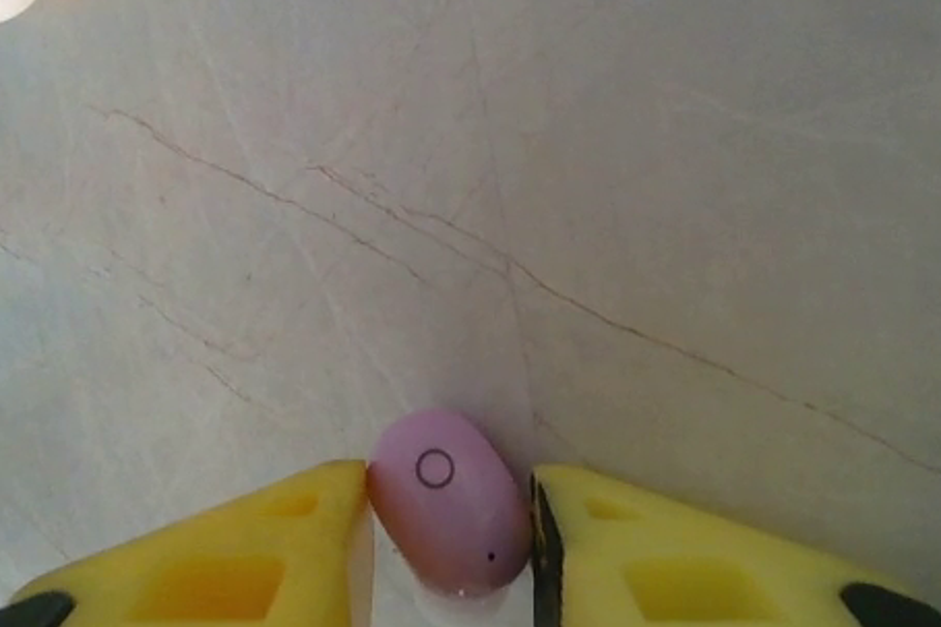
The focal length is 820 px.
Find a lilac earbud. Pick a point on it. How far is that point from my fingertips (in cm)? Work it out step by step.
Where the fingertips would meet: pixel (454, 506), depth ~ 9.3 cm
Lilac earbud: pixel (447, 524), depth ~ 8.6 cm
Forward = object depth - fingertip depth = 8.6 - 9.3 = -0.7 cm
Right of the fingertips ~ -0.1 cm
Down from the fingertips ~ -0.1 cm
Distance = sqrt(forward**2 + right**2 + down**2) = sqrt((-0.7)**2 + (-0.1)**2 + (-0.1)**2) = 0.7 cm
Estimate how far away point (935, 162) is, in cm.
6.0
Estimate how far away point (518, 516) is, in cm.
8.8
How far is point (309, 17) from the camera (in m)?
0.10
